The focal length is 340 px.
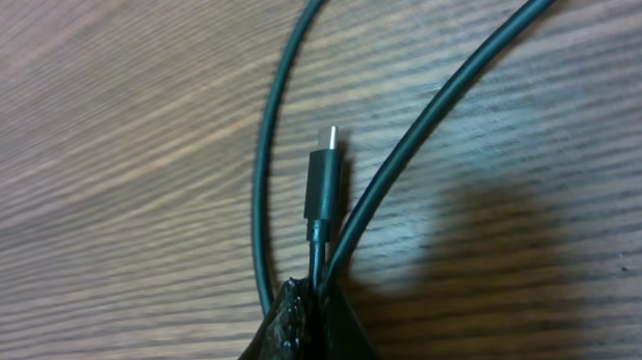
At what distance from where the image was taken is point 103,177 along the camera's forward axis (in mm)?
152

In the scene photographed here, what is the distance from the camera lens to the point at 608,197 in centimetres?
8.3

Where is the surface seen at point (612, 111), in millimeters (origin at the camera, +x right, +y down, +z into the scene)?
(74, -17, 84)

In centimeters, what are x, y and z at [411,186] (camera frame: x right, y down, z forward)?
(2.7, 0.2, 10.1)

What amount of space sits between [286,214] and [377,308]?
4.2 cm

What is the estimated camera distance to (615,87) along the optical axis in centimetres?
8.5

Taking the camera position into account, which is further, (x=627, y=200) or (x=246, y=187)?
(x=246, y=187)

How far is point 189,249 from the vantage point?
0.130m

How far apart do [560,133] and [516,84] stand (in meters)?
0.017

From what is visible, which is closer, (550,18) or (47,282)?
(550,18)

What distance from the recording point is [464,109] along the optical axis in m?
0.097

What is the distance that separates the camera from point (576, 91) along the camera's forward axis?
0.088m

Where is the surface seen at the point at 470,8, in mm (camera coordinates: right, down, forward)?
(45, -51, 99)

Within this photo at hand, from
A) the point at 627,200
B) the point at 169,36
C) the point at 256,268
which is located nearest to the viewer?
the point at 627,200

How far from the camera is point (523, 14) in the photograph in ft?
0.297

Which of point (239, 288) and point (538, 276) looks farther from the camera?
point (239, 288)

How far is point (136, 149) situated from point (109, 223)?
0.114 ft

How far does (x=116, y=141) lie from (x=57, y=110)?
49mm

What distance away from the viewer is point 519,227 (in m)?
0.090

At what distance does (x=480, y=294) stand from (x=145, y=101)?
0.147 meters

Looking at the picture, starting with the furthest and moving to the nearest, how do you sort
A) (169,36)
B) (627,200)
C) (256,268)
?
(169,36) > (256,268) > (627,200)

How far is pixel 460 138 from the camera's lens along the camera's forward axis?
97 mm
